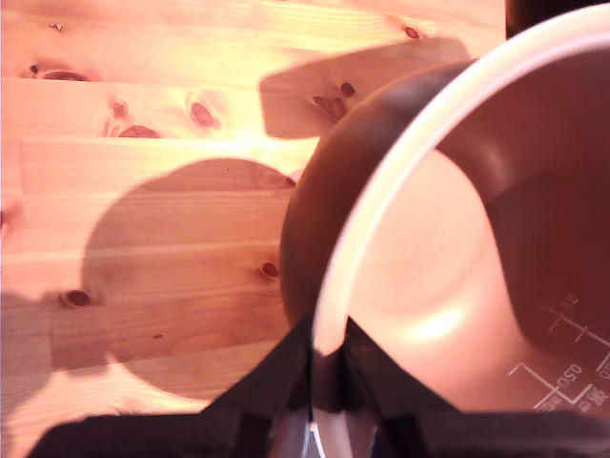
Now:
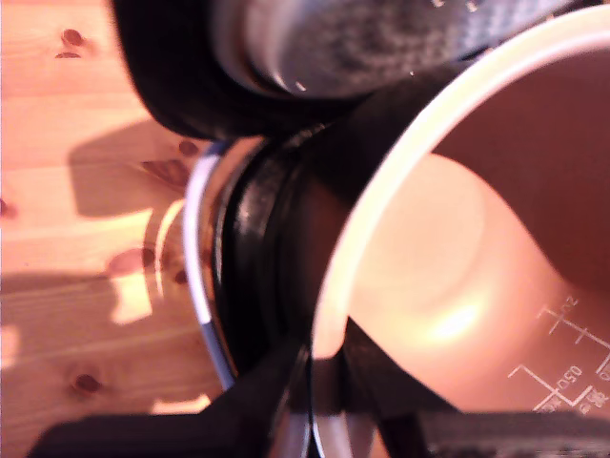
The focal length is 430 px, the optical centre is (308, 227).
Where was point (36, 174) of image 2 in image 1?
[235, 95]
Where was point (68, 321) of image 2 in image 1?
[256, 219]
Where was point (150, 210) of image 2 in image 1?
[318, 138]
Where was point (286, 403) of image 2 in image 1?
on the gripper
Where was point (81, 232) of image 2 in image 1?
[267, 149]
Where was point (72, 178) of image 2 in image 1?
[262, 103]
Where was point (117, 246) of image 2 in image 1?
[293, 164]
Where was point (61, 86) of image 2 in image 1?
[254, 22]
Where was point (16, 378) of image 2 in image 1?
[217, 259]
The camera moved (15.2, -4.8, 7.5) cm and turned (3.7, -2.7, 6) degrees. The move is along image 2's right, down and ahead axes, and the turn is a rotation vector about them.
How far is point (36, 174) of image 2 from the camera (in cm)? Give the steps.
Match in image 1: (235, 95)
Lens distortion: small
Corrected for the turn = (235, 95) rotated by (-3.7, 2.7, -6) degrees = (245, 133)
Shift in x = 245 - 36 = 209 px
Pixels from centre = 245 - 308 = -63 px
Depth = (focal length × move right - pixels from centre × move ahead) / shift = (430 × 15.2 - (-63) × 7.5) / 209 = (6536 - (-472.5)) / 209 = 7008.5 / 209 = 33.5 cm
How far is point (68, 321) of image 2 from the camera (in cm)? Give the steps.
Match in image 1: (256, 219)
Lens distortion: small
Corrected for the turn = (256, 219) rotated by (-3.7, 2.7, -6) degrees = (277, 251)
Shift in x = 277 - 68 = 209 px
Pixels from centre = 277 - 308 = -31 px
Depth = (focal length × move right - pixels from centre × move ahead) / shift = (430 × 15.2 - (-31) × 7.5) / 209 = (6536 - (-232.5)) / 209 = 6768.5 / 209 = 32.4 cm
